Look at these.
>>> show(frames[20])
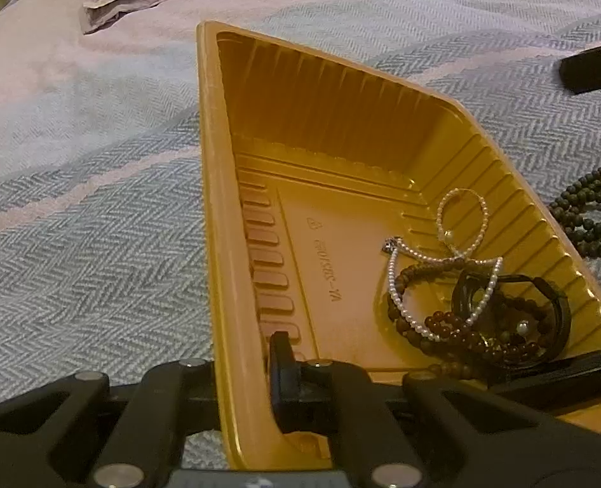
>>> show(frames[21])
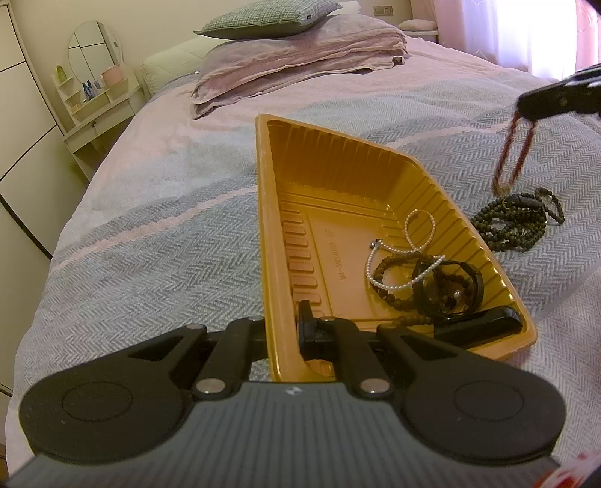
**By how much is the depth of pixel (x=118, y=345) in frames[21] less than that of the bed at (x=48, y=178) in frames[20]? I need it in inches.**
6.2 inches

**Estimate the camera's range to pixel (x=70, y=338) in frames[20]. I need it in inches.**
approx. 11.5 inches

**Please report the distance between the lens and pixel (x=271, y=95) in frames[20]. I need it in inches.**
approx. 11.5 inches

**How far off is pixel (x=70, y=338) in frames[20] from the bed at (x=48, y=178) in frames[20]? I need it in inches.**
approx. 8.1 inches

